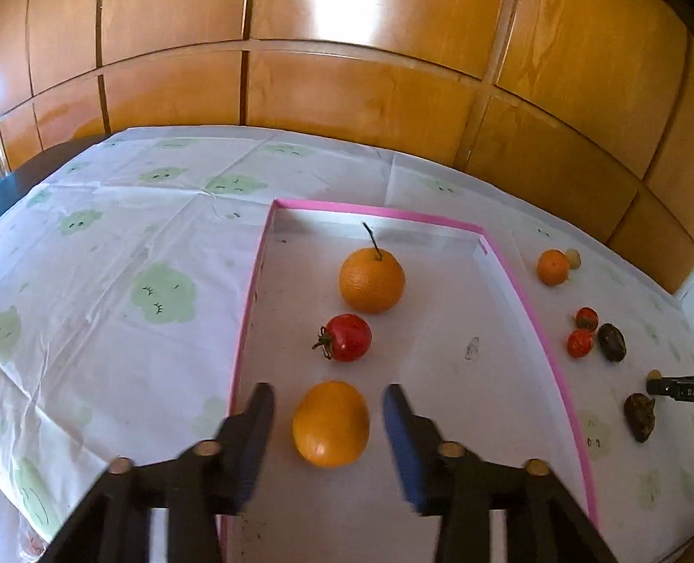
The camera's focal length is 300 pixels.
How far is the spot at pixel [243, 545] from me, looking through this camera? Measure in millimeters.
about 86 mm
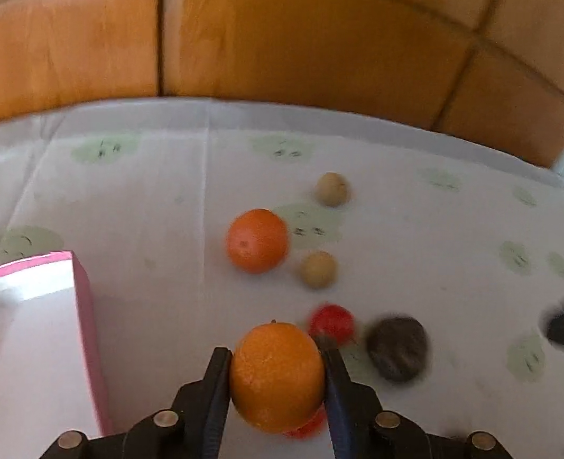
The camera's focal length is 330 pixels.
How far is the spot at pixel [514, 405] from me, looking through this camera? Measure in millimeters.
about 173 mm
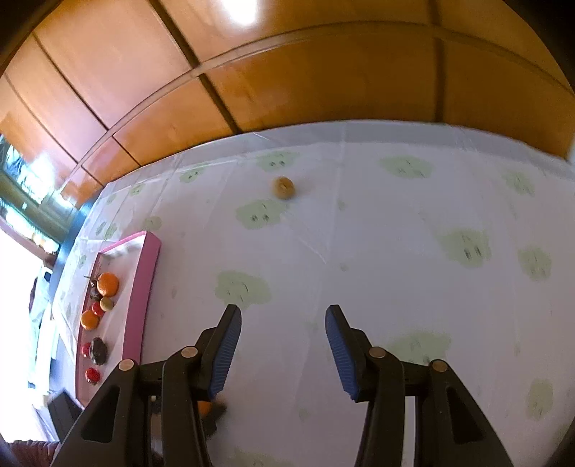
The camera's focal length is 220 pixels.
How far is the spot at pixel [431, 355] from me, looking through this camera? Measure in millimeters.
about 133 mm
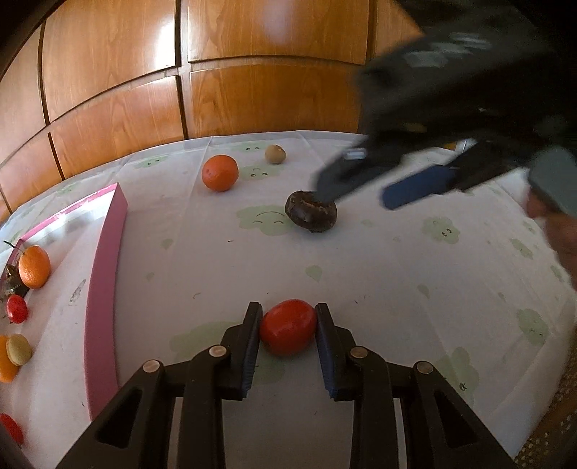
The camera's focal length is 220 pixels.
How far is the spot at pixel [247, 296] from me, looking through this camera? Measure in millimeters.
about 132 mm
